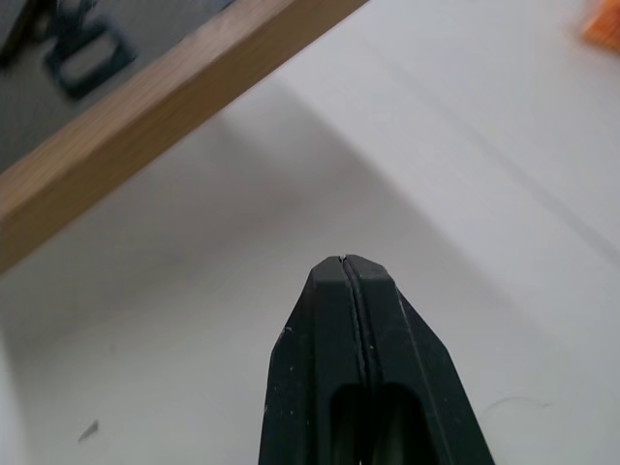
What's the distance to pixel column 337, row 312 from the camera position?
Approximately 0.070 m.
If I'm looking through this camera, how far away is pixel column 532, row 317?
Approximately 0.162 m.
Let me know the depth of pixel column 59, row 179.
Approximately 0.100 m.
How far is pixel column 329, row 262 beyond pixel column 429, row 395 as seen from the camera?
Approximately 0.034 m.
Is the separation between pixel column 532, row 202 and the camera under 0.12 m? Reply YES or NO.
NO.
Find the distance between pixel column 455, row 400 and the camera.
Approximately 0.060 m.
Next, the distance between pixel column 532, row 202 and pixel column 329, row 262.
Approximately 0.153 m.
